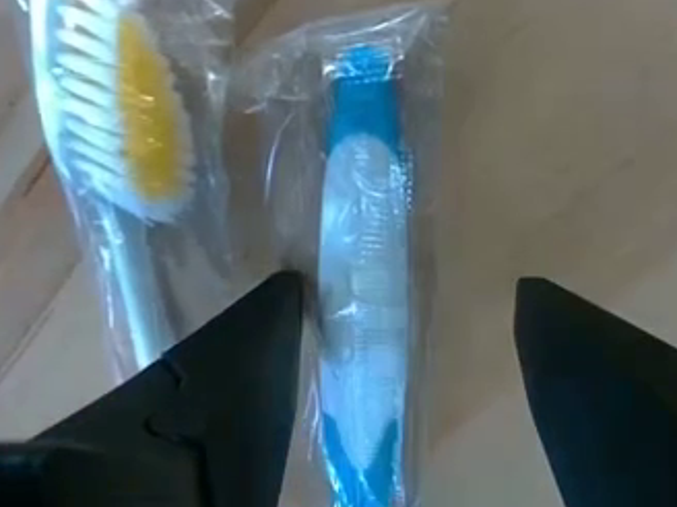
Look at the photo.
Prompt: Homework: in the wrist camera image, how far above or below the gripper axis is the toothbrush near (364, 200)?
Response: Up: 2 cm.

